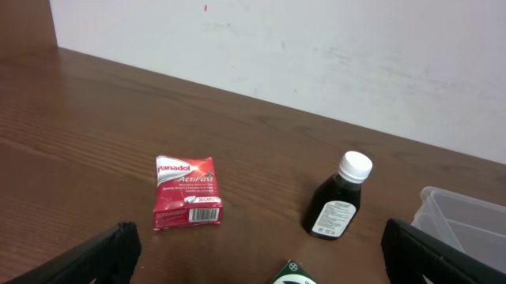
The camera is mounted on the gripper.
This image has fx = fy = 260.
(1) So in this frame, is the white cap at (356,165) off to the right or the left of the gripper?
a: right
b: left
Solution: a: right
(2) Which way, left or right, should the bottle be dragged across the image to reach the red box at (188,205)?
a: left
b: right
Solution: a: left
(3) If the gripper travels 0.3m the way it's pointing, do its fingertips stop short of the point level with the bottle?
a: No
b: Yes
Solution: a: No
